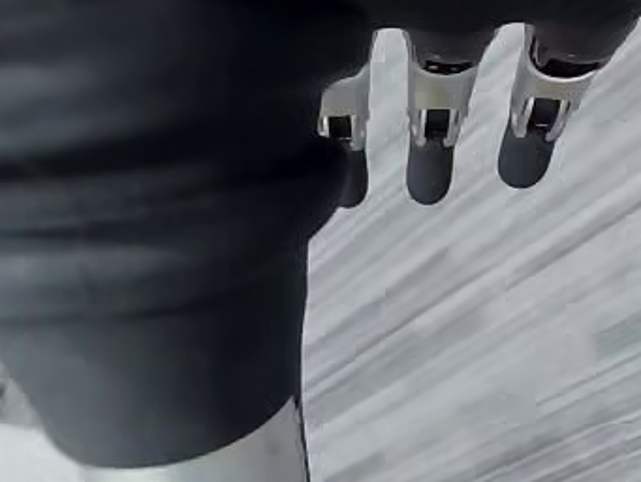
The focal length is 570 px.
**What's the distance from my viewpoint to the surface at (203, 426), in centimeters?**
Estimated at 6.0cm.

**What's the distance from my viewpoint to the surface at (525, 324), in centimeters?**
Estimated at 67.8cm.

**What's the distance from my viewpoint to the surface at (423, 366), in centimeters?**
Estimated at 76.6cm.

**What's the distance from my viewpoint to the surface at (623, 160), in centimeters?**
Estimated at 65.0cm.

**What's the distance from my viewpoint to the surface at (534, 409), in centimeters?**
Estimated at 64.1cm.

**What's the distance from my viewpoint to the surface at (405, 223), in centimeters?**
Estimated at 85.3cm.

